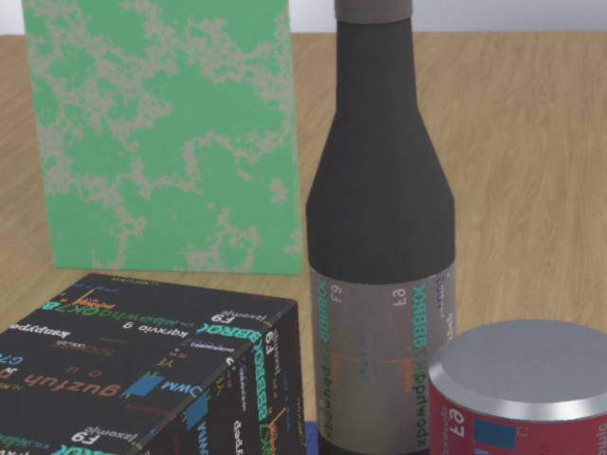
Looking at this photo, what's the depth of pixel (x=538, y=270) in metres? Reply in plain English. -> From where the picture was taken, pixel (x=538, y=270) is about 2.79 m away.
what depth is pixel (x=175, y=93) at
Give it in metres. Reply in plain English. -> The distance from the camera to pixel (x=175, y=93) is 2.74 m.
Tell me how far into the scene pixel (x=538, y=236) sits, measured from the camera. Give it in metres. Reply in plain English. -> In this image, the depth of pixel (x=538, y=236) is roughly 2.97 m.
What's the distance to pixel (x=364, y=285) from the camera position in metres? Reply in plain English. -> From the lens, pixel (x=364, y=285) is about 0.53 m away.
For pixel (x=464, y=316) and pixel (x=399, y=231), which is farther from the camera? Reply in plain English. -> For pixel (x=464, y=316) versus pixel (x=399, y=231), the deeper object is pixel (x=464, y=316).
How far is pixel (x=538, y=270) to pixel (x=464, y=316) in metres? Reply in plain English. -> In the real scene, pixel (x=538, y=270) and pixel (x=464, y=316) are separated by 0.27 m, point to point.
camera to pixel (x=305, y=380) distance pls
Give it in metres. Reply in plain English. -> The distance between the lens and pixel (x=305, y=380) is 2.38 m.
